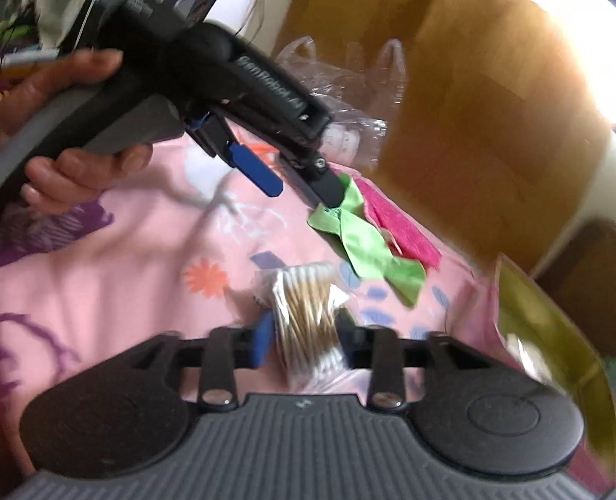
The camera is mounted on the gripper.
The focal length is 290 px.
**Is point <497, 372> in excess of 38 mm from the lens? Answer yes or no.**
yes

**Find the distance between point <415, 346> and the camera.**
Around 9.4 cm.

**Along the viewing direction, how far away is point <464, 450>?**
Estimated at 4.1 cm.

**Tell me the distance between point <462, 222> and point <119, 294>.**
Around 44.9 cm, point to point.

